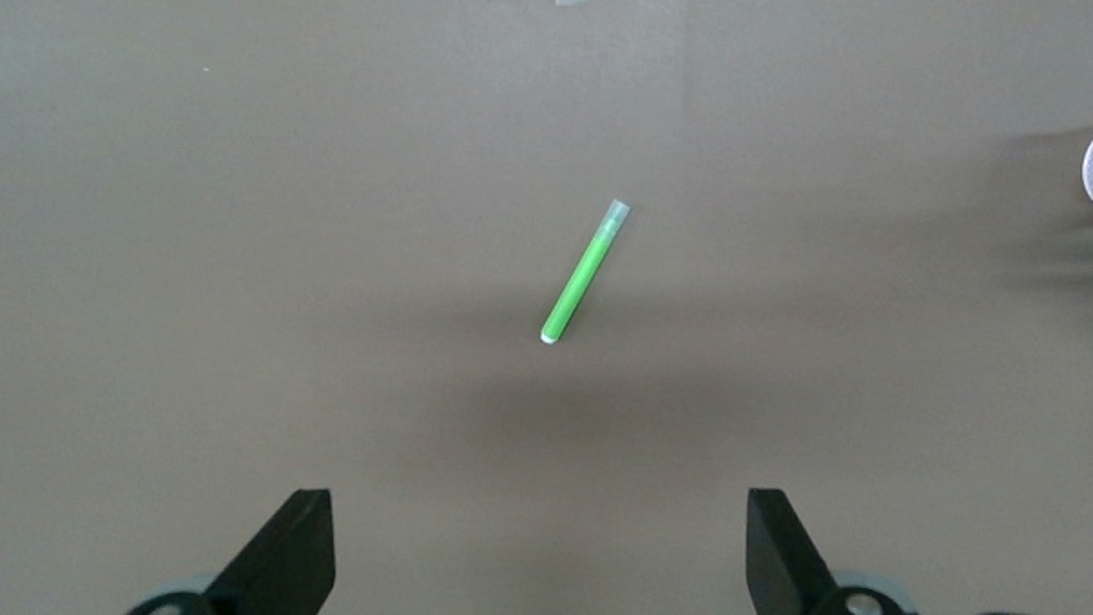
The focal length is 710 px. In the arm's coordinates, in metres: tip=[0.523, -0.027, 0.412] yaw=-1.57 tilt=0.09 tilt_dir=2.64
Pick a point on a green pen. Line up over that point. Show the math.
Green pen: pixel (590, 262)
Going straight down, the gripper lands at: (595, 227)
Gap right in the picture ≈ -0.005 m
Gap up in the picture ≈ -0.028 m
Picture right, in the arm's axes = (cos(yaw), sin(yaw)) = (cos(-1.57), sin(-1.57)) = (0.001, -1.000)
Picture up, in the arm's axes = (-sin(yaw), cos(yaw)) = (1.000, 0.001)
Move = gap right * picture right + gap up * picture up = -0.005 * (0.001, -1.000) + (-0.028) * (1.000, 0.001) = (-0.028, 0.005) m
Target = tip + move = (0.523, -0.027) + (-0.028, 0.005) = (0.495, -0.022) m
Distance to move = sqrt((-0.028)^2 + 0.005^2) = 0.028 m
Lined up already (within 0.02 m)? 0.028 >= 0.02, so no
